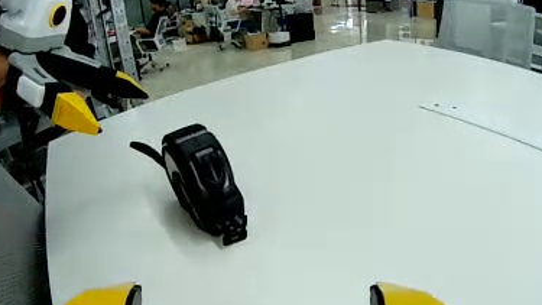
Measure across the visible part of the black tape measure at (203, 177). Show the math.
Real span ~ 10.8 cm
Edge pixels: (168, 135), (246, 229)
Apparent span = sqrt((246 - 168)**2 + (229 - 135)**2) = 122 px
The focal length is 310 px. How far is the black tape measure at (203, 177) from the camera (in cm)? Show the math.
Depth = focal length * real span / apparent span = 310 * 10.8 / 122 = 27.4 cm
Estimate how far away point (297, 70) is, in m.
0.733
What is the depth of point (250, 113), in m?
0.516
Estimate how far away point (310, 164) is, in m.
0.355
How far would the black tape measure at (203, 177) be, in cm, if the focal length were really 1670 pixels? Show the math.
Depth = focal length * real span / apparent span = 1670 * 10.8 / 122 = 147.8 cm
